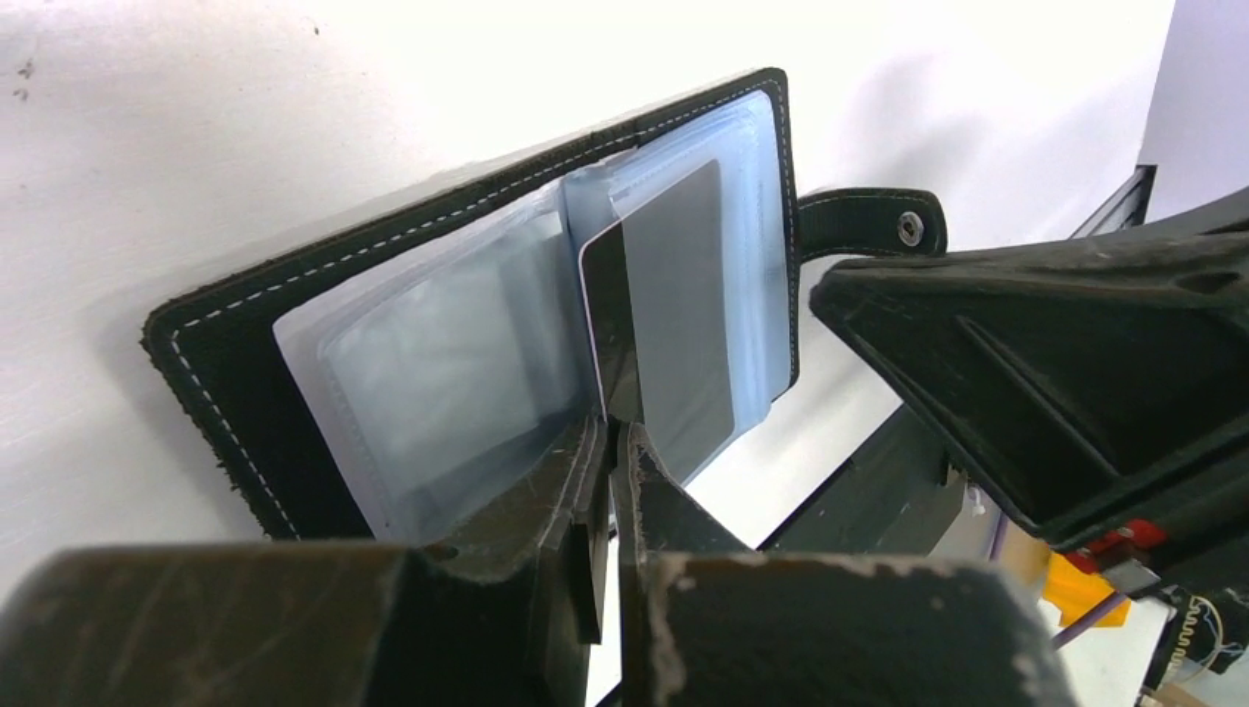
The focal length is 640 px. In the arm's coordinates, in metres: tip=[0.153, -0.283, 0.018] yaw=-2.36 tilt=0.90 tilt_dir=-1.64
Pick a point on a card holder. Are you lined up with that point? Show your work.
Card holder: at (218, 335)
Spot straight below the gripper: (578, 414)
Gap right in the image ~ -0.073 m
Gap up in the image ~ 0.037 m
Image right, in the arm's axes = (cos(yaw), sin(yaw)) = (cos(-2.36), sin(-2.36)) = (-0.710, -0.704)
Image up, in the arm's axes = (-sin(yaw), cos(yaw)) = (0.704, -0.710)
Move = gap right * image right + gap up * image up = -0.073 * (-0.710, -0.704) + 0.037 * (0.704, -0.710) = (0.078, 0.025) m
Target = tip + move = (0.153, -0.283) + (0.078, 0.025) = (0.231, -0.258) m
Length of the move = sqrt(0.078**2 + 0.025**2) = 0.082 m
Lined up (within 0.02 m)? 0.082 >= 0.02, so no
